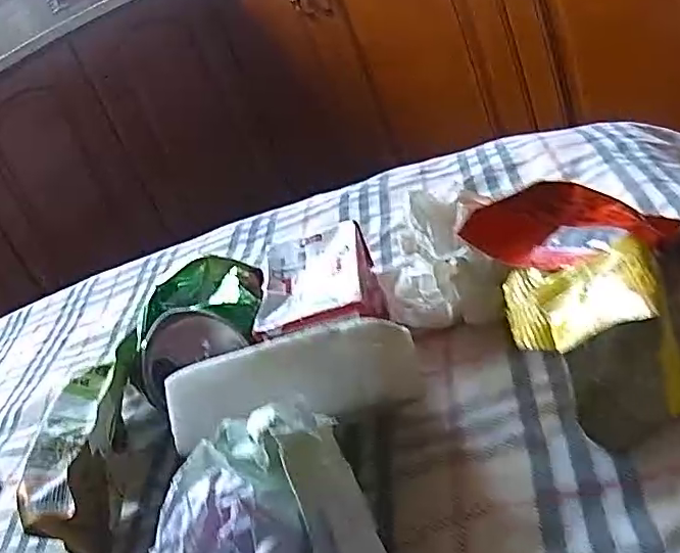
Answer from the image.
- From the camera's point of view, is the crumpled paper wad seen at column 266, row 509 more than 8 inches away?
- No.
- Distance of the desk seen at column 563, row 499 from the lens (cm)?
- 16.5 centimetres.
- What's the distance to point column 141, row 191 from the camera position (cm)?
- 149.1 centimetres.
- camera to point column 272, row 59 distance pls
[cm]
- 139.8 centimetres.
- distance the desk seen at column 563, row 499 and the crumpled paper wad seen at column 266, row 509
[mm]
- 87 millimetres.
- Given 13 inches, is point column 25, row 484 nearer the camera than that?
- Yes.
